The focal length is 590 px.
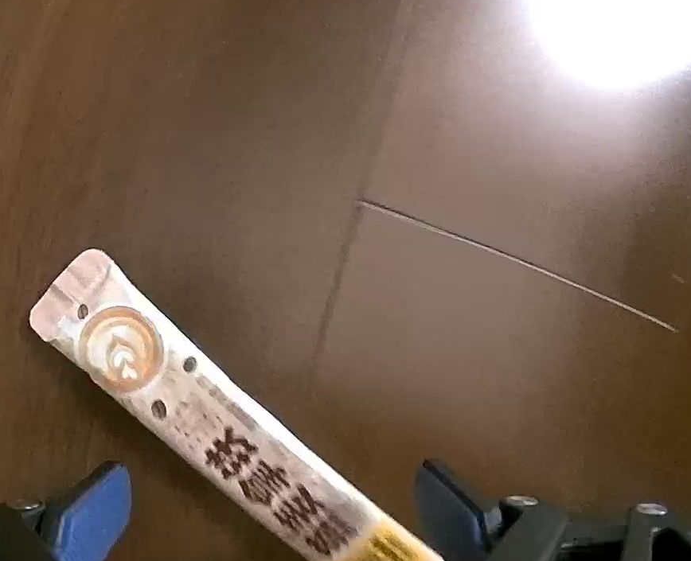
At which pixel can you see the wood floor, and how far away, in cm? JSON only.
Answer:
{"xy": [199, 37], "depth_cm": 17.3}

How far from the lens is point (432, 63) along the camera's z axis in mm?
194

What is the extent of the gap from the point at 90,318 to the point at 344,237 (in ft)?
0.261

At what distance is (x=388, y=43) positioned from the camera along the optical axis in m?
0.189

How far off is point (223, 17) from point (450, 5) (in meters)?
0.080

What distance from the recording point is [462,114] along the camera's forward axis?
196mm

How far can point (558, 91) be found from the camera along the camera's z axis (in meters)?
0.207

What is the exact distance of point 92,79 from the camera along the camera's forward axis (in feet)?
0.539

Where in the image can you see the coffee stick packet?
[236,436]

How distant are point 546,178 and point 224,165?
0.112 meters

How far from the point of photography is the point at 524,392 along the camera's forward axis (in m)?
0.203

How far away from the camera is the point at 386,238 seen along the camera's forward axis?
0.623 ft

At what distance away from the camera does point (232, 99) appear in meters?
0.176

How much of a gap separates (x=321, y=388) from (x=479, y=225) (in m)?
0.076

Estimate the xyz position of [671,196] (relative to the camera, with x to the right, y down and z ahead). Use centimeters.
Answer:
(13.7, -3.7, 22.3)

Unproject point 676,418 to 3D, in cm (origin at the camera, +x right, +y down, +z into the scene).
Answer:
(14.3, 5.5, 22.3)
